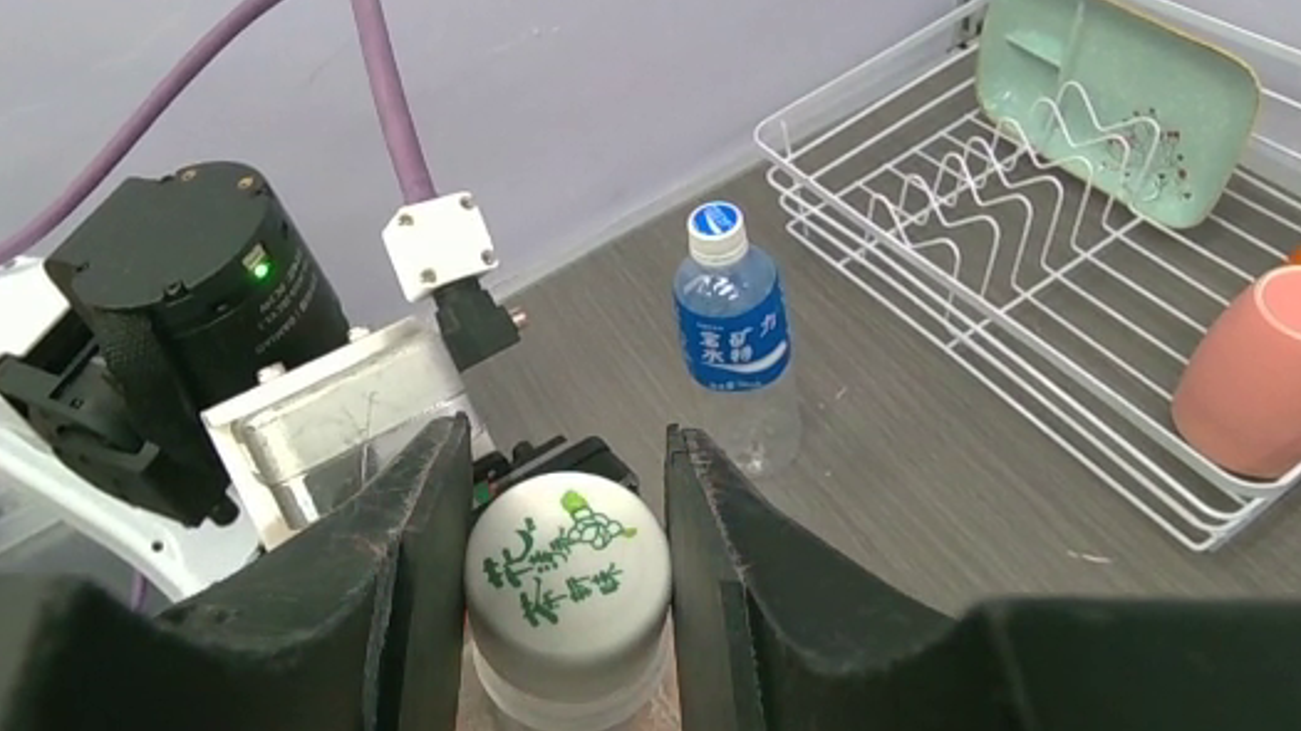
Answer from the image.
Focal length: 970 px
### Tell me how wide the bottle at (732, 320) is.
Around 6.3 cm, I'd say.

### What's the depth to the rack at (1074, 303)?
About 66.8 cm from the camera.

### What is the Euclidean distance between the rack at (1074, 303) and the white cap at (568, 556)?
Looks like 64.0 cm.

